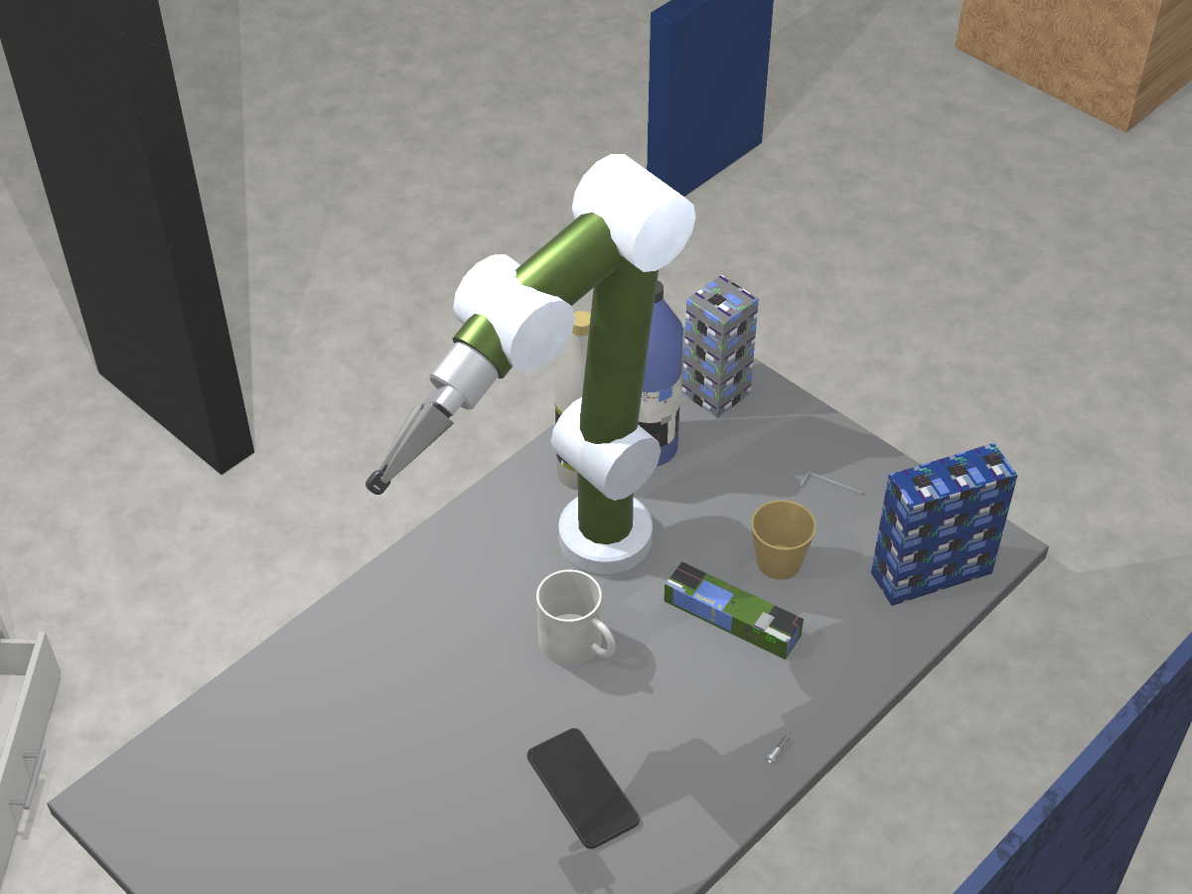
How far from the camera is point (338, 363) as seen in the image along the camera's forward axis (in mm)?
3669

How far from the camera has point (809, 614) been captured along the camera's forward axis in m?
2.392

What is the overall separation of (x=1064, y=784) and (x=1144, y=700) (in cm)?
16.6

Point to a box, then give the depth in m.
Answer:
(719, 346), 2.530 m

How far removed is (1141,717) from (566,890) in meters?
0.728

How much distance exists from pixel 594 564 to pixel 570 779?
13.01 inches

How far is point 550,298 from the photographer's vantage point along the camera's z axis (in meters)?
2.057

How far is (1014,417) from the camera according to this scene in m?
3.560

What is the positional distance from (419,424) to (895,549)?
0.687 meters

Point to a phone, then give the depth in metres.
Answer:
(583, 788), 2.201 metres

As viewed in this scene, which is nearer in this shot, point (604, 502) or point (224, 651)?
point (604, 502)

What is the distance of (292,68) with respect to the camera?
14.303 feet

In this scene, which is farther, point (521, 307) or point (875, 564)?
point (875, 564)

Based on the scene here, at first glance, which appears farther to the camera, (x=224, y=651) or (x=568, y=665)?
(x=224, y=651)

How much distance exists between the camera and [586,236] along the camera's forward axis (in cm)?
205.3

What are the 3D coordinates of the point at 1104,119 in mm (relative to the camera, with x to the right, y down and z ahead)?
(1197, -771, 4200)

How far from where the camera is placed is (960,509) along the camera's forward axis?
90.29 inches

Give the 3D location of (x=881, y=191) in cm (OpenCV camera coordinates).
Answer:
(64.7, -57.9, 403.7)

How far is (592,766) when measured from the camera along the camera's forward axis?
2.223 meters
